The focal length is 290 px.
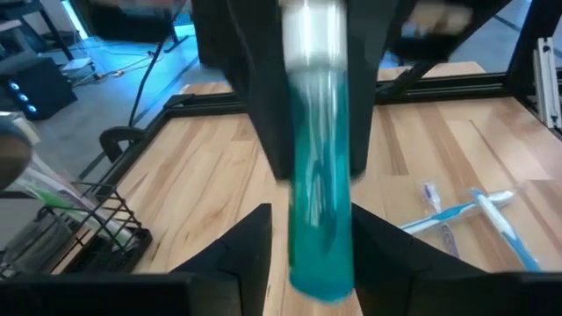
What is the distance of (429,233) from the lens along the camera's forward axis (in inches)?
13.24

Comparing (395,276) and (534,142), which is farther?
(534,142)

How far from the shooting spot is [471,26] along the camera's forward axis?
0.135 metres

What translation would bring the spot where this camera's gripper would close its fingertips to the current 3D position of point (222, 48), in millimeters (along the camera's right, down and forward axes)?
(-35, -66, 9)

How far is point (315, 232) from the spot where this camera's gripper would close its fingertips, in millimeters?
32

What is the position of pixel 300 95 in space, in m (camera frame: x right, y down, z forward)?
(0.005, -0.020, 0.086)

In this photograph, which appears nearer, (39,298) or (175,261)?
(39,298)

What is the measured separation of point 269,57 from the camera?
91 mm

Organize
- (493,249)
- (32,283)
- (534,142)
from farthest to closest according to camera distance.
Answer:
(534,142) → (493,249) → (32,283)

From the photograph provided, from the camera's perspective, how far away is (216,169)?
0.494 meters

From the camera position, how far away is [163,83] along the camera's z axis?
303.7 centimetres

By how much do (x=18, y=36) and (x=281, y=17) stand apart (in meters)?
4.042

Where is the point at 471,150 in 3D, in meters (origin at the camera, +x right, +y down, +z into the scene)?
(0.295, -0.016, 0.440)

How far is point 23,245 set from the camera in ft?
0.976

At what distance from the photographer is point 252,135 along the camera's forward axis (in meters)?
0.561

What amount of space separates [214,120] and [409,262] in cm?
60.6

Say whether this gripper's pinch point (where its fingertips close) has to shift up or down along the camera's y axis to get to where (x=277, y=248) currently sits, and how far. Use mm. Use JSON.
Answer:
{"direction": "down", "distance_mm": 90}

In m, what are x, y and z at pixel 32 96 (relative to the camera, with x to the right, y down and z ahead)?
(-2.425, -0.625, 2.721)

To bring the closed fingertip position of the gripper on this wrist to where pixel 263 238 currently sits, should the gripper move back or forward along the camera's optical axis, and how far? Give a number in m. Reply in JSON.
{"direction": "back", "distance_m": 0.029}

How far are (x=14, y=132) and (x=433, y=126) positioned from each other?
22.64 inches

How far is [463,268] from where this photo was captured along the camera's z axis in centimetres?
6.0

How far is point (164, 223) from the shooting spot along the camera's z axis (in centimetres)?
41.2

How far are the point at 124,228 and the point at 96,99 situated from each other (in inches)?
131.24

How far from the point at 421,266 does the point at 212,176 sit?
0.445 meters

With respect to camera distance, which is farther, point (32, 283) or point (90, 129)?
point (90, 129)

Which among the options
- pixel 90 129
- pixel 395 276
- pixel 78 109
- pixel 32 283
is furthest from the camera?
pixel 78 109

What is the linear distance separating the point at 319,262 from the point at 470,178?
40.5 cm
